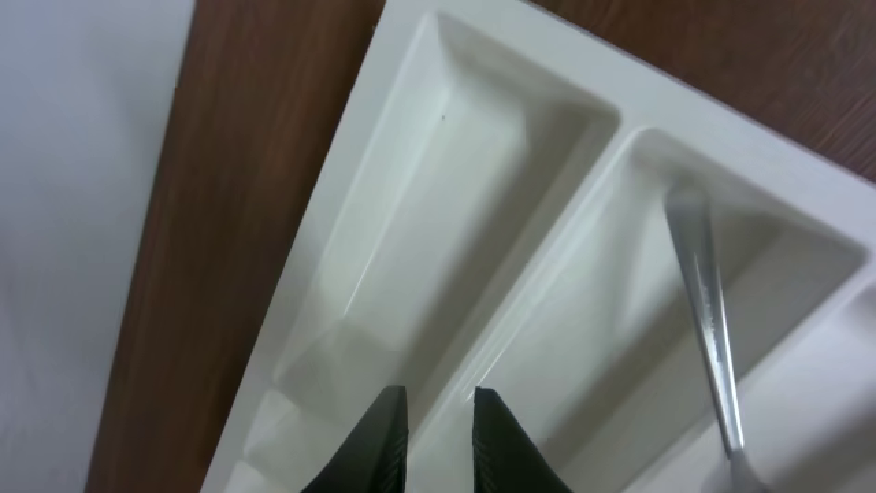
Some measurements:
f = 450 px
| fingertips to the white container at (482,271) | 17.5 centimeters |
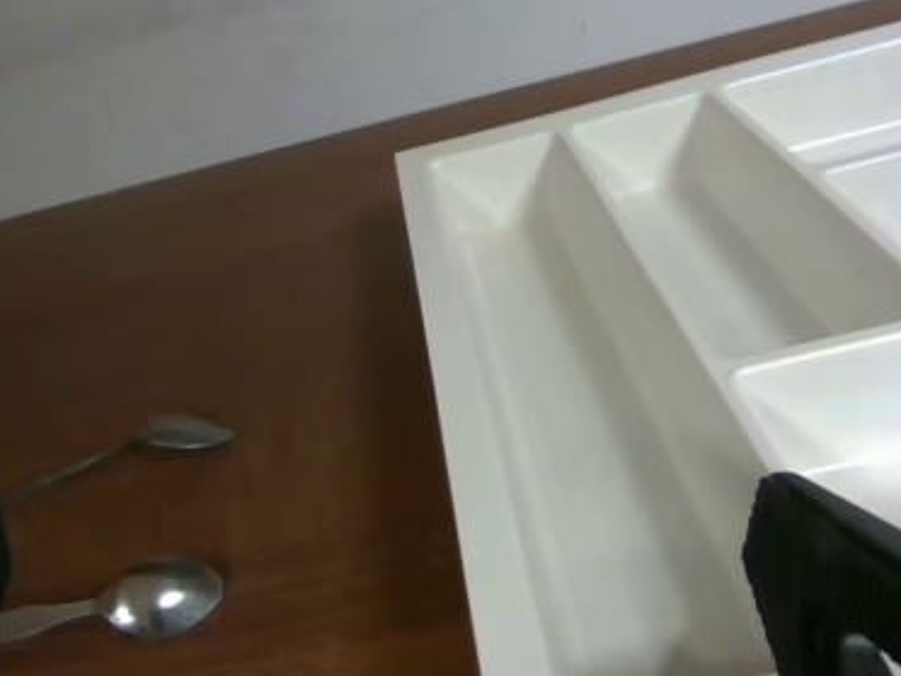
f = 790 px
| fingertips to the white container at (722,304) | 30.5 centimeters |
